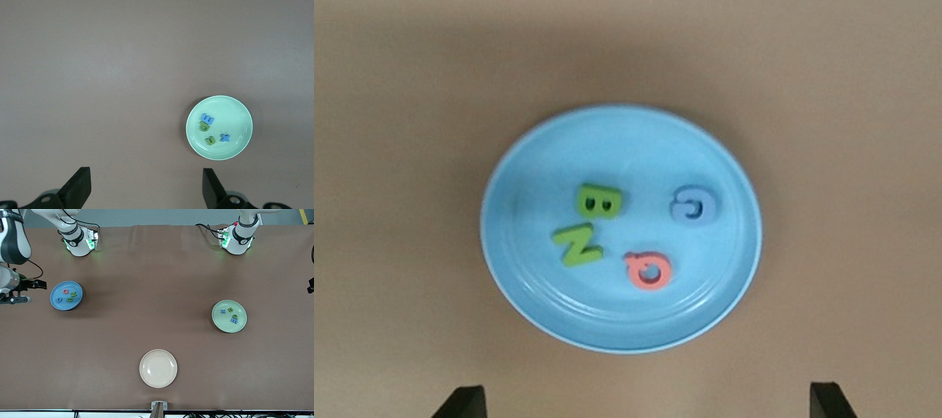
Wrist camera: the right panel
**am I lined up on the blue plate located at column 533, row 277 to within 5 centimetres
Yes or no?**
No

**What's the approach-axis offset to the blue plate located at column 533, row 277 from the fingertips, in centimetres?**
25.2

